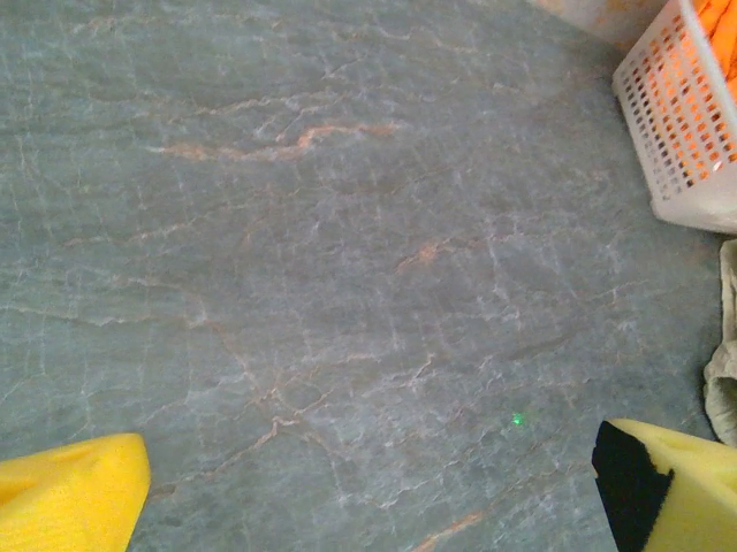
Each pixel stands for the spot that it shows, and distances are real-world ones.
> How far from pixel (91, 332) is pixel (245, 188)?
Estimated: 4.5 in.
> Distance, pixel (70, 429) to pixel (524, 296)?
Looks like 11.7 in.
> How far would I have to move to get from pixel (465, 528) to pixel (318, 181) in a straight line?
Roughly 9.0 in in a straight line.
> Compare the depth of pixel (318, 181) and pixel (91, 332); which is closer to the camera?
The nearer one is pixel (91, 332).
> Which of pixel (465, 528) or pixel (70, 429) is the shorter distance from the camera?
Pixel (70, 429) is in front.
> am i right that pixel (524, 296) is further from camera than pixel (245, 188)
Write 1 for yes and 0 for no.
1
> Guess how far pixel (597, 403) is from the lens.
About 13.4 in from the camera.
